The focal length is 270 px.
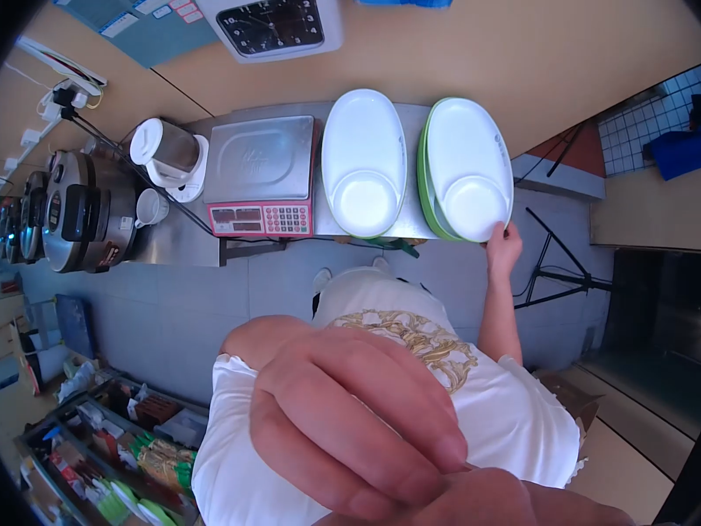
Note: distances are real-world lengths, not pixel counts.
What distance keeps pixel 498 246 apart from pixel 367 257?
1.03 metres

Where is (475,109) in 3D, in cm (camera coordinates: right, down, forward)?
(31.0, -39.0, 54.7)

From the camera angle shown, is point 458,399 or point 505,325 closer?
point 458,399

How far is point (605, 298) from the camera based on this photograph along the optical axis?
146.1cm

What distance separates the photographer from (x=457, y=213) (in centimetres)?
55.5

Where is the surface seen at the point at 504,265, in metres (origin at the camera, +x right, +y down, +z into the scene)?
(0.302, 0.005, 0.468)

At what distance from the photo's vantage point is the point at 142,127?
485mm

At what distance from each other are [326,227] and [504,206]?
0.47m

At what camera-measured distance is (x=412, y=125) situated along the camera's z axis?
0.71 meters

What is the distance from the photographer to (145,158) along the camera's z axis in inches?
19.71

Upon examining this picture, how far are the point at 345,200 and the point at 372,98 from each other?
0.26 meters

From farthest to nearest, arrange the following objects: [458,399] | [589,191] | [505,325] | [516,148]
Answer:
[589,191]
[516,148]
[505,325]
[458,399]

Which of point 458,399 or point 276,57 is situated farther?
point 276,57

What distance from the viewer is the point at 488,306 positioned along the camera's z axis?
1.586 feet

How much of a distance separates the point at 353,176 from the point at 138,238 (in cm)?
81.3

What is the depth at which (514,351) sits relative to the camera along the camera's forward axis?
1.385ft

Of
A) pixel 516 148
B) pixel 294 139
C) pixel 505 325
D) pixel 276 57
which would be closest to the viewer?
pixel 276 57

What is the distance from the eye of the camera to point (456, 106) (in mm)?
554

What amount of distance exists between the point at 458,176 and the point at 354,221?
26.2cm

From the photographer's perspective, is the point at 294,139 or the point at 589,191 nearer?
the point at 294,139

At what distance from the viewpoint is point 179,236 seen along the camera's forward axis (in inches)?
37.78

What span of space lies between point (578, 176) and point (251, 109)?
189.3cm

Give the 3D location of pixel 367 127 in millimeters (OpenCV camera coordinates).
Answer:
(38, -321, 583)
